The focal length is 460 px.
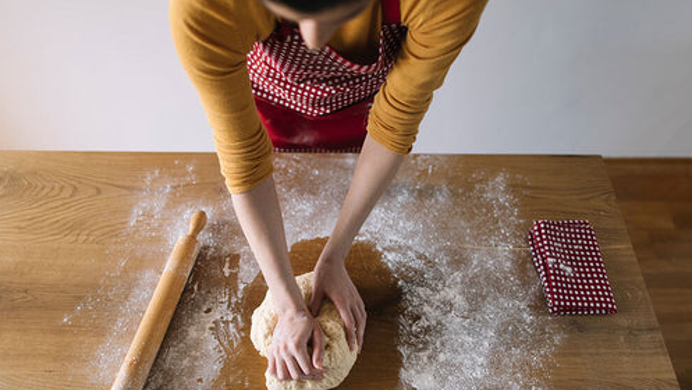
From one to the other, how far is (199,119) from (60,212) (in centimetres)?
92

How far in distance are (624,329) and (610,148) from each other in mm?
1486

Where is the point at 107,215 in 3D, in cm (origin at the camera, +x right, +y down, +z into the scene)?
(-64, 5, 120)

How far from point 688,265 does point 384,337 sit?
1.76m

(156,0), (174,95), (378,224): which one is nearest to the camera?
(378,224)

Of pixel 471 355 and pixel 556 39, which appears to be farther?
pixel 556 39

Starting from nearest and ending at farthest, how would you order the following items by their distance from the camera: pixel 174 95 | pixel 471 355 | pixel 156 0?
pixel 471 355 → pixel 156 0 → pixel 174 95

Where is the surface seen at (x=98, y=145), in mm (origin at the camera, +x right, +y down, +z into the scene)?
(-1203, -240, 2189)

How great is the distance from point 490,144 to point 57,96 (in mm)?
1954

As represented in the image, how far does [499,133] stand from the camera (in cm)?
217

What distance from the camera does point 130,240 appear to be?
1.16m

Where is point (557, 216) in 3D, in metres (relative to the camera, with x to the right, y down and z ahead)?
(0.56, 0.06, 1.25)

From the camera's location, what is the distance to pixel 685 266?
2091mm

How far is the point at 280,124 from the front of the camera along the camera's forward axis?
129cm

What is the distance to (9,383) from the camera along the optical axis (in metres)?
0.96

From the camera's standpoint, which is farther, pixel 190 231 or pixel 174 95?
pixel 174 95

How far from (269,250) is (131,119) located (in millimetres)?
1427

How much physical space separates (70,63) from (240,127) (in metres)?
1.40

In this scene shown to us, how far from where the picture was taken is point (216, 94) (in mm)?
756

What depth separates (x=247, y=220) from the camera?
3.09ft

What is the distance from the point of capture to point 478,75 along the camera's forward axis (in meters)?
1.90

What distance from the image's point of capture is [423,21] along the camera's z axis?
31.2 inches

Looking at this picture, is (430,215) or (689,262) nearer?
(430,215)
